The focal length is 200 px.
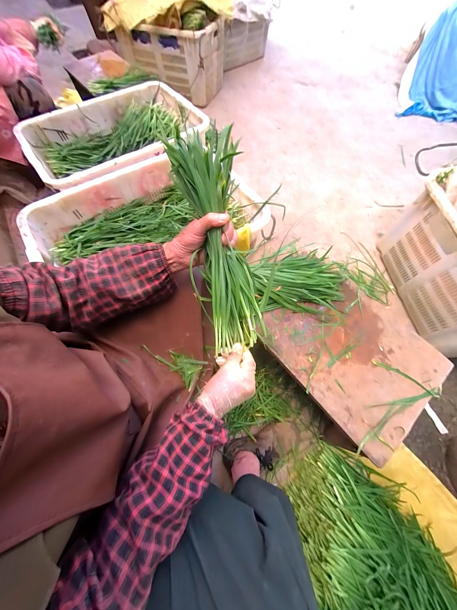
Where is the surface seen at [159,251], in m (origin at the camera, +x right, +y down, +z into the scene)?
(-0.129, -0.099, 0.380)

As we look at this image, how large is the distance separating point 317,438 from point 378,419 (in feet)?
0.962

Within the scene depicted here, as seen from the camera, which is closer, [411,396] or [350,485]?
[411,396]

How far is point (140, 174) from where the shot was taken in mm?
742

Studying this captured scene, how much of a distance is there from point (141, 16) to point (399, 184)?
5.601 feet

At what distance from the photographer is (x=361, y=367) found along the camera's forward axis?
1.760 feet

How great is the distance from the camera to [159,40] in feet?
3.927

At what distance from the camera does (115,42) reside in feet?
4.168

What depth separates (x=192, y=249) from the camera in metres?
0.375

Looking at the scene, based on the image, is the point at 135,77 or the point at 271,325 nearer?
the point at 271,325

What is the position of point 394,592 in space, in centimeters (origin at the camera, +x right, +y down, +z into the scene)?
(34.3, 59.6, 40.7)

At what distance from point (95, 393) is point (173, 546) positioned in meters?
0.231

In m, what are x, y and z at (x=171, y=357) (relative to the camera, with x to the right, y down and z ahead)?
(-0.134, 0.123, 0.471)

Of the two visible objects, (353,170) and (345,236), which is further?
(353,170)

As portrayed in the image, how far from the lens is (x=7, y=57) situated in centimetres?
73.0

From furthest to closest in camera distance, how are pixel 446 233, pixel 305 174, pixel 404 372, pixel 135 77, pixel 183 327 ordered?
1. pixel 305 174
2. pixel 135 77
3. pixel 446 233
4. pixel 404 372
5. pixel 183 327

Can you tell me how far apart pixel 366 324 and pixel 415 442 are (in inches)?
20.84

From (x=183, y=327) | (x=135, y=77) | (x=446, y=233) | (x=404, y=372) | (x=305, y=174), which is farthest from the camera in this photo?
(x=305, y=174)

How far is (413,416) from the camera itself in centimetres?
48.5

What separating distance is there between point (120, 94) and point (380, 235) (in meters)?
1.413

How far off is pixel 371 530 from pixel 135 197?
1.262 metres

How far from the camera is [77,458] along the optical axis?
213 millimetres

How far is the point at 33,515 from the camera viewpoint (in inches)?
6.68
